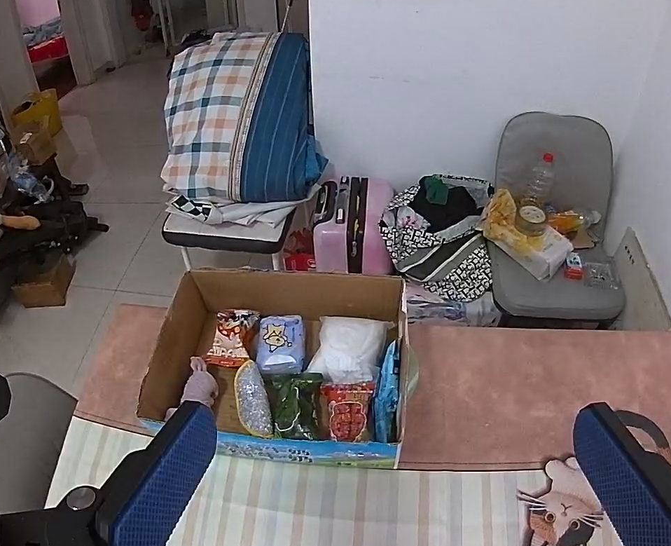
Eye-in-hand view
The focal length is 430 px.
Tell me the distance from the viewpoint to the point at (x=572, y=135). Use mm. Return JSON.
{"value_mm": 1064}
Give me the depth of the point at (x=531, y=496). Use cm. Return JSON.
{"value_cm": 47.6}
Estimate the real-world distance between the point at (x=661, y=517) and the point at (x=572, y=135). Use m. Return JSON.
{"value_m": 1.253}
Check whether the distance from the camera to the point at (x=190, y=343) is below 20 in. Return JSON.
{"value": false}
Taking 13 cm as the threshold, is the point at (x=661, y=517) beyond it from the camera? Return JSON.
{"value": false}
